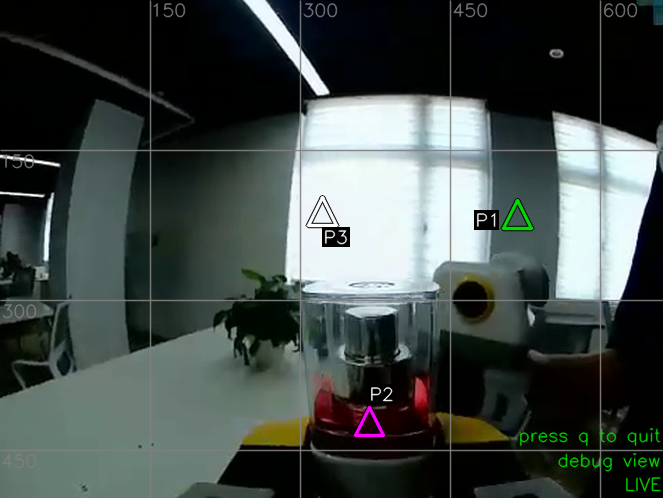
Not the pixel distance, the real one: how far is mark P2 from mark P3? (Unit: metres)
2.63 m
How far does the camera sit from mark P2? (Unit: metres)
0.07 m
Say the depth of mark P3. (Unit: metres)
2.67 m
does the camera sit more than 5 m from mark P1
no
